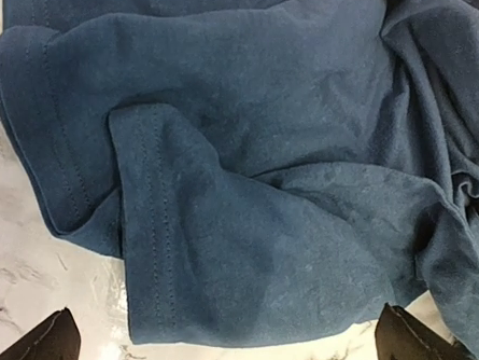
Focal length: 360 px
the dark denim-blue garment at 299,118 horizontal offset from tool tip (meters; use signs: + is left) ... -0.036
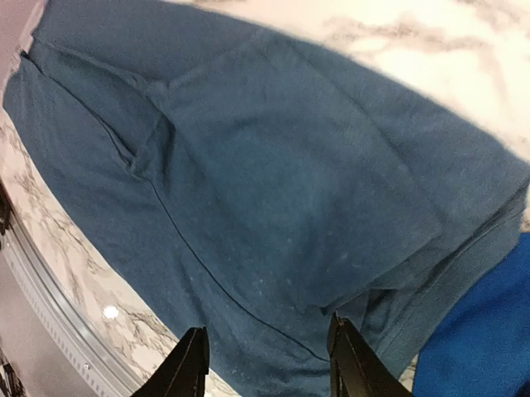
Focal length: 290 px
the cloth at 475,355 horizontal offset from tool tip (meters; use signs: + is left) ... -0.129
